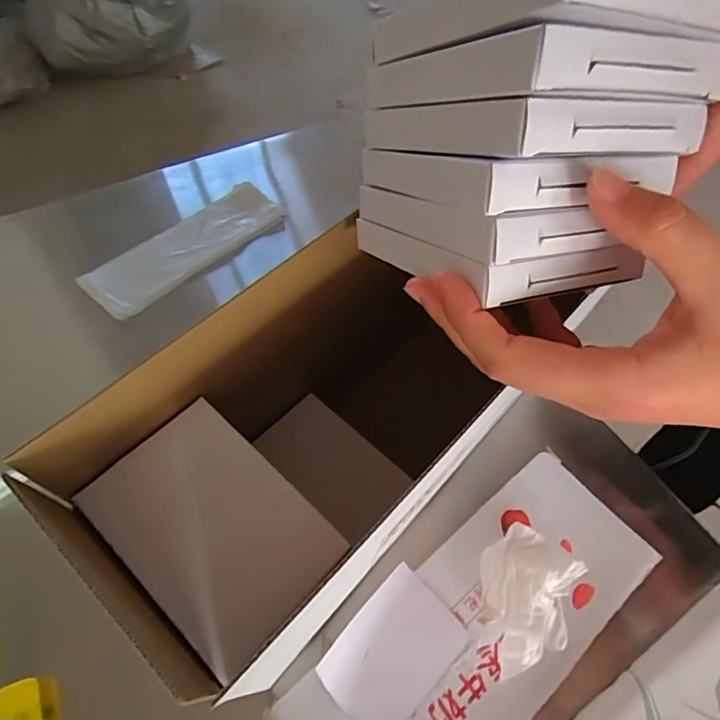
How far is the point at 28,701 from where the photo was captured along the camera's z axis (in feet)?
1.162

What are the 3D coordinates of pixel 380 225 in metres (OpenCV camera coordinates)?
(0.011, -0.073, 0.271)

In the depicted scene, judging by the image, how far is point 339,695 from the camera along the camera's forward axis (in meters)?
0.376

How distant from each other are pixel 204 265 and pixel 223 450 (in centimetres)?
41.0

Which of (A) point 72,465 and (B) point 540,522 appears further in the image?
(B) point 540,522

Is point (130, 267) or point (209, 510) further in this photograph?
point (130, 267)

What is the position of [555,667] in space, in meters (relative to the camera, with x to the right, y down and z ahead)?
(0.153, 0.241, 0.393)

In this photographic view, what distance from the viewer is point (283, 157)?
2.549ft

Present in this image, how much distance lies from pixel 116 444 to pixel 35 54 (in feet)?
6.560

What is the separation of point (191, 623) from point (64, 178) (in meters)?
1.917

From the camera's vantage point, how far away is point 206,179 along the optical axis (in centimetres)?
75.3

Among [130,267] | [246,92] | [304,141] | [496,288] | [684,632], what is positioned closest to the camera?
[496,288]

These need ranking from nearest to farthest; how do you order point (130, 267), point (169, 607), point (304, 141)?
1. point (169, 607)
2. point (130, 267)
3. point (304, 141)

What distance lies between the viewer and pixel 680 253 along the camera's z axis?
0.161m

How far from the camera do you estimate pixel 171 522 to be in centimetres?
26.1

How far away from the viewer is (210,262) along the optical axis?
0.642 metres

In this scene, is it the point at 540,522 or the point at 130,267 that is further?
the point at 130,267

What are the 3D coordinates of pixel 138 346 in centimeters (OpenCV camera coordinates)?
(-26.4, -1.7, 59.7)

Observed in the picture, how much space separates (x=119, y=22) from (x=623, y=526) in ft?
6.909

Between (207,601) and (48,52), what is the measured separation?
210.8cm

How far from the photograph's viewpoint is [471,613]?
0.417 metres

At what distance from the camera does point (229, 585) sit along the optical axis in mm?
257

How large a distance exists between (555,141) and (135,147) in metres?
2.007
